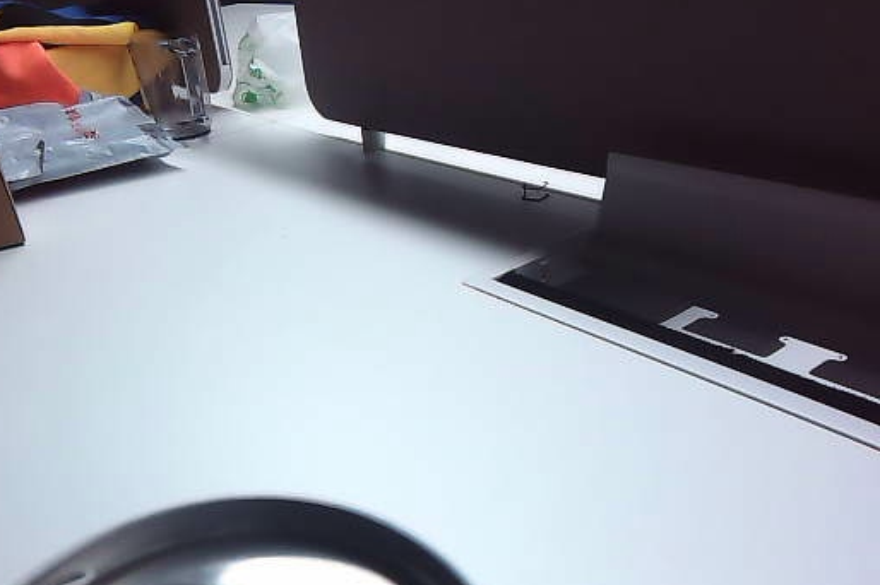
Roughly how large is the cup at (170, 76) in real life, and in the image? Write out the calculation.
Real size: about 10.5 cm
Edge pixels: (162, 40), (184, 136)
Size in the image = sqrt((184 - 162)^2 + (136 - 40)^2) = 98 px
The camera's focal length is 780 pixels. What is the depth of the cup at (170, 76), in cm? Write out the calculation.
Depth = focal length * real size / size in the image = 780 * 10.5 / 98 = 83.6 cm
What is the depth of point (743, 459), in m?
0.304
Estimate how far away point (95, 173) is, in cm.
80.7
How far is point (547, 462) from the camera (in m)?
0.316
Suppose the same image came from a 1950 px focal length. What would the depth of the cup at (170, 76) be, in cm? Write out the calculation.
Depth = focal length * real size / size in the image = 1950 * 10.5 / 98 = 208.9 cm
